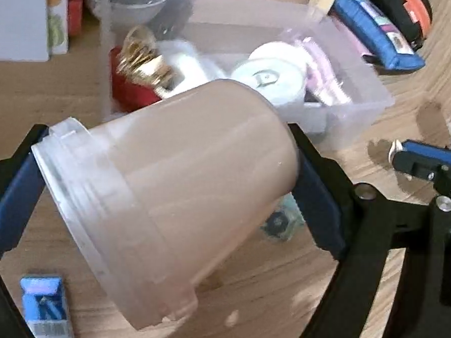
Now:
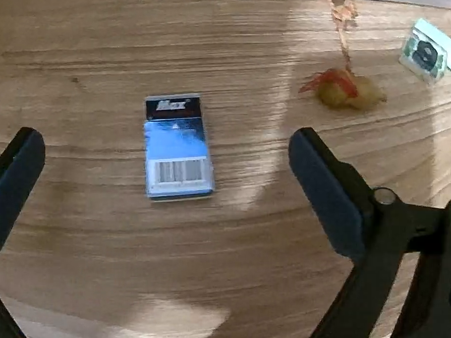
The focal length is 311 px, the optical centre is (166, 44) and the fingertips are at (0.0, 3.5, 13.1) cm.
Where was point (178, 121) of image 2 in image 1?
[45, 296]
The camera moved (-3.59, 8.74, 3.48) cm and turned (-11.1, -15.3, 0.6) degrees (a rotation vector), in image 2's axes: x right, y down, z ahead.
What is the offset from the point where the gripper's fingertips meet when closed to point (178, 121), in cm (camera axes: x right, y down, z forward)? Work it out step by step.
Match in image 1: (45, 296)
Lens distortion: too large to triangulate
Estimated depth ≈ 13.4 cm
Right of the camera = (x - centre x) * depth / focal length = (178 - 166) * 13.4 / 311 = 0.5 cm
Down from the camera = (y - centre y) * depth / focal length = (121 - 44) * 13.4 / 311 = 3.3 cm
From the fingertips = (right, down, depth) - fingertips = (0.5, 3.3, 13.4) - (0.0, 3.5, 13.1) = (0.5, -0.2, 0.3) cm
Is that point where the fingertips would close? yes
